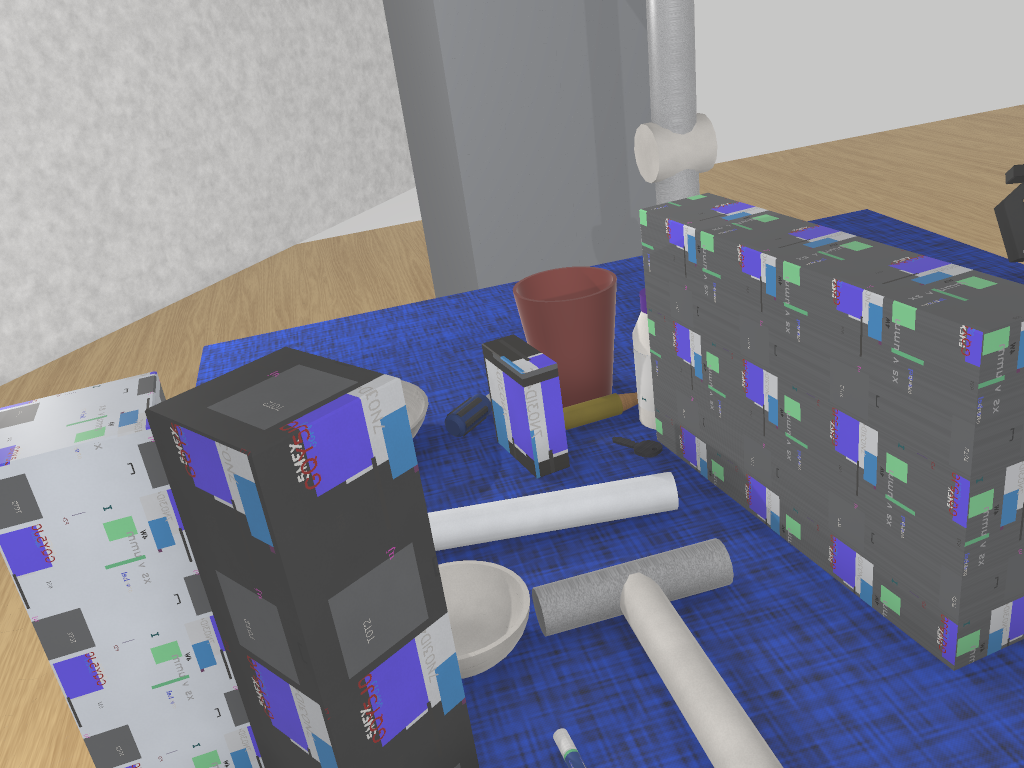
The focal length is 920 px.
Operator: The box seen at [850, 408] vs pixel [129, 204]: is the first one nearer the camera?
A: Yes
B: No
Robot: A
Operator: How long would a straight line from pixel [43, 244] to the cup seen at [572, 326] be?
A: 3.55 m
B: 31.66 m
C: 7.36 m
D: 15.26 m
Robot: A
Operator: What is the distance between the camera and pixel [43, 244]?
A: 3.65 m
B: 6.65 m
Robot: A
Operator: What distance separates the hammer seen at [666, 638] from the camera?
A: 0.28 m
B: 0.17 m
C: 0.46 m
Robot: C
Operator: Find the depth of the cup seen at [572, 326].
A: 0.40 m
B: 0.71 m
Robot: B
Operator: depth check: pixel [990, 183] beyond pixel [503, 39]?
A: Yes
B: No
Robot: A
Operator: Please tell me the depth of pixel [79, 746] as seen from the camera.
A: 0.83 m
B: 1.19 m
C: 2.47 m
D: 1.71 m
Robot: D
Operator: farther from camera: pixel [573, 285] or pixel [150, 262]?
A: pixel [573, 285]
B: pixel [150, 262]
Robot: B
